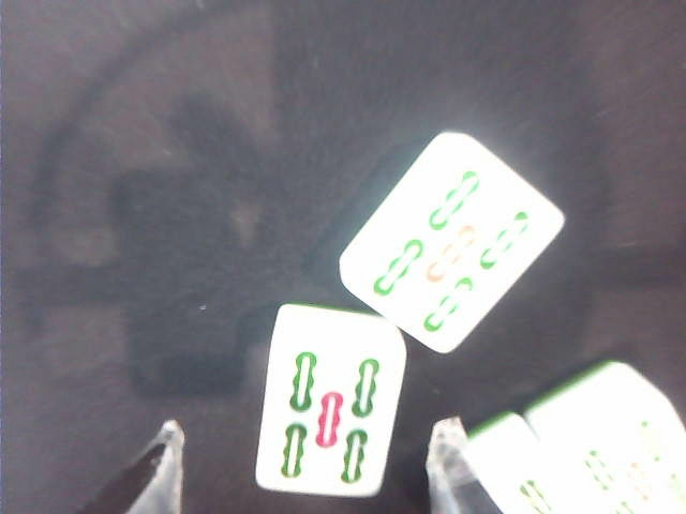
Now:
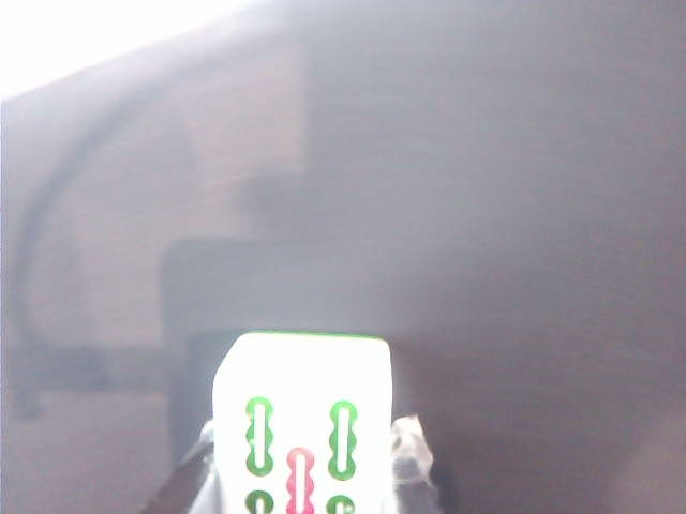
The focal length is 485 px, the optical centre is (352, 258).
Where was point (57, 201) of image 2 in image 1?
out of view
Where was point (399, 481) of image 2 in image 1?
on the gripper
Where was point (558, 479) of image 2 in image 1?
hidden
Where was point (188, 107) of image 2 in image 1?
out of view
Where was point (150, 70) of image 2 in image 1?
out of view
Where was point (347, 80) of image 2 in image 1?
out of view
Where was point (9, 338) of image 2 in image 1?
out of view
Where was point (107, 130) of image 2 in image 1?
out of view
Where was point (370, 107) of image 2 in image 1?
out of view
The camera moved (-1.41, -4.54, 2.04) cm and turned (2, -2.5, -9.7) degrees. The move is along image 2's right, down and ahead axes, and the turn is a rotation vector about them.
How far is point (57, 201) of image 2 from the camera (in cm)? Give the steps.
Same point in image 1: out of view, so can't triangulate
Estimated depth ≈ 10.8 cm
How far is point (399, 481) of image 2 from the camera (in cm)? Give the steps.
Same point in image 1: it moves with the camera, so can't triangulate
Estimated depth ≈ 8.1 cm
